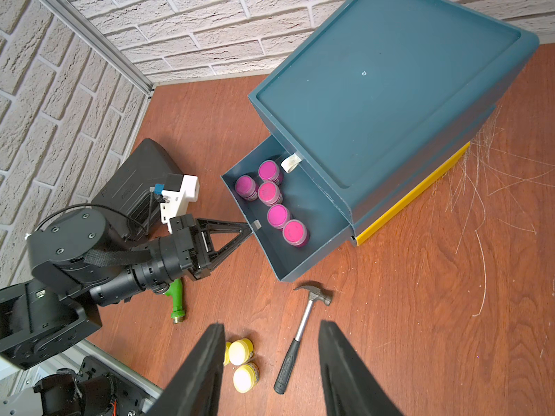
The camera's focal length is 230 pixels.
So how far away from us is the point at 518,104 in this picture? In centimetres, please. About 37.3 cm.
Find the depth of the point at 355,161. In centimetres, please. About 21.5 cm.
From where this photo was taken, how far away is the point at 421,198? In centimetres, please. About 38.6 cm.
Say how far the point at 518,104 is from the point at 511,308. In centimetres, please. About 29.0 cm.
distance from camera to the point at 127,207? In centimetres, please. About 53.2 cm.
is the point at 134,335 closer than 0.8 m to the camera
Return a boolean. True
